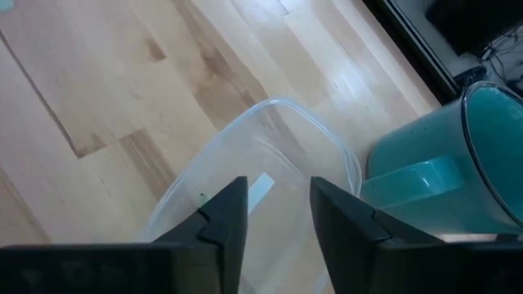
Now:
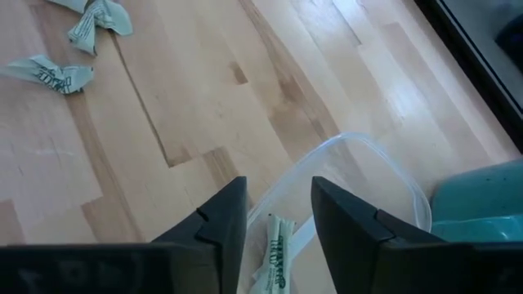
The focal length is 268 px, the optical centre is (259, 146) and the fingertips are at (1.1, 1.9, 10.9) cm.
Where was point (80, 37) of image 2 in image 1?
out of view
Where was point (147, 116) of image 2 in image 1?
[45, 103]
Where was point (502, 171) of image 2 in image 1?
[424, 123]
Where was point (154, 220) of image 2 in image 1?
[64, 220]
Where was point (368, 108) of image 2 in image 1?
[301, 78]
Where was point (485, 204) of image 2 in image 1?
[412, 155]
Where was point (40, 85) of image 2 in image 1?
out of view
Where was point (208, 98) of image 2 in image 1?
[121, 79]
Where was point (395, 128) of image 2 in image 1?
[328, 95]
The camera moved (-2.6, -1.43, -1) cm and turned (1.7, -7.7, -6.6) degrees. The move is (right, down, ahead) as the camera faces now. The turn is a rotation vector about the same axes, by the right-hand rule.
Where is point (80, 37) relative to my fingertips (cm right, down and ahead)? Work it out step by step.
Match in image 1: out of view, so can't triangulate
Depth by eye ≈ 18.4 cm
Right of the camera ≈ -12.5 cm
Down from the camera ≈ -7.6 cm
From the fingertips = (right, down, depth) − fingertips = (-12.5, -7.6, 18.4) − (1.1, 1.9, 10.9) = (-13.6, -9.5, 7.5) cm
Between the fingers? no
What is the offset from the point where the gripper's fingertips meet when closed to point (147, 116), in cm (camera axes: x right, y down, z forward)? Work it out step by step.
Match in image 1: (45, 103)
Lens distortion: small
Without the rotation = (45, 103) rotated by (-1.7, 7.7, 6.6) degrees = (105, 94)
Disparity in x = 105 − 147 = -42 px
Pixels from centre = 105 − 259 = -154 px
Depth = (focal length × move right − pixels from centre × move ahead) / disparity = (268 × (-2.6) − (-154) × (-1)) / (-42) = (-696.8 − 154) / (-42) = -850.8 / (-42) = 20.3 cm
Right of the camera = (x − centre x) × depth / focal length = (147 − 259) × 20.3 / 268 = -8.5 cm
Down from the camera = (y − centre y) × depth / focal length = (116 − 146) × 20.3 / 268 = -2.3 cm
From the fingertips = (right, down, depth) − fingertips = (-8.5, -2.3, 20.3) − (1.1, 1.9, 10.9) = (-9.6, -4.2, 9.4) cm
Between the fingers? no
